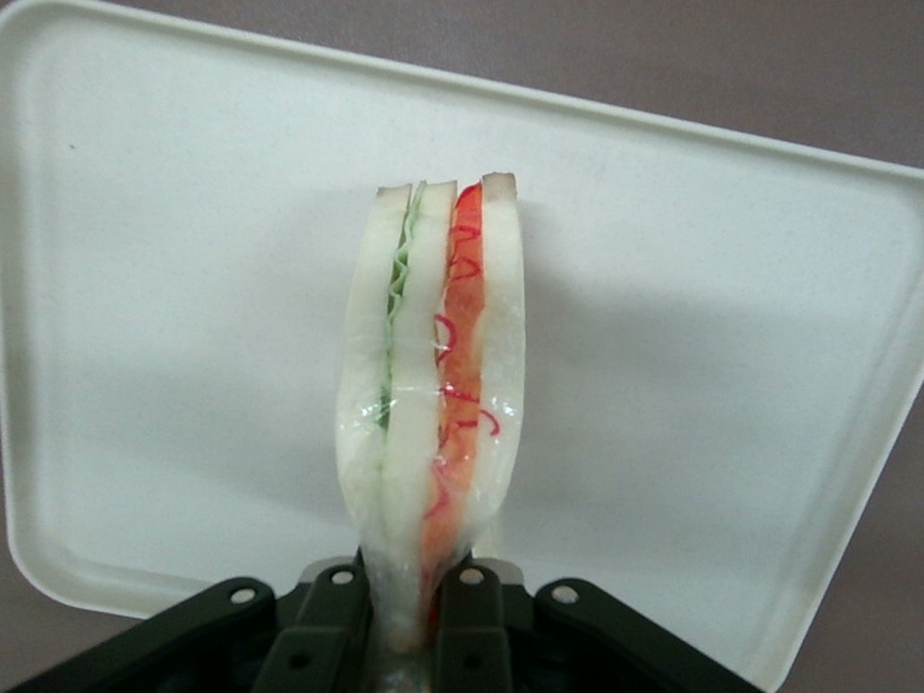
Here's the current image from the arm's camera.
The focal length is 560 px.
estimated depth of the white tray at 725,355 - 23.5cm
